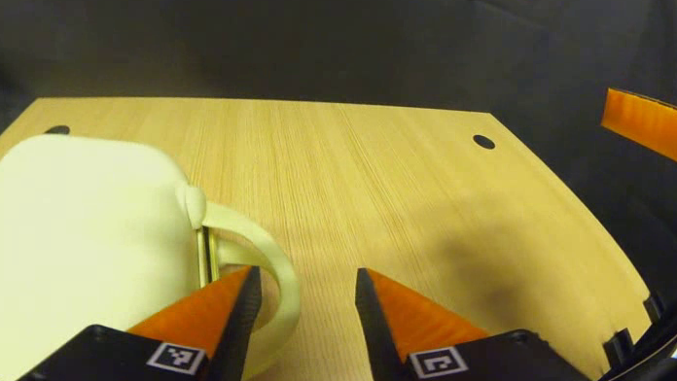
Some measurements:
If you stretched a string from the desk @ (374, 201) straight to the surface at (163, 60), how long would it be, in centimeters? 44.6 cm
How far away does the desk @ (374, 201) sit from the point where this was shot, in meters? I'd say 0.458 m.
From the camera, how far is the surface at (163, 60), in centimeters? About 43.5 cm.
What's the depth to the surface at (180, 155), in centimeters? About 44.7 cm from the camera.
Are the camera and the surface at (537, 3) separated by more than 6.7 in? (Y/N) Y
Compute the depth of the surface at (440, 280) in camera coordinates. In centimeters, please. Approximately 37.6 cm.
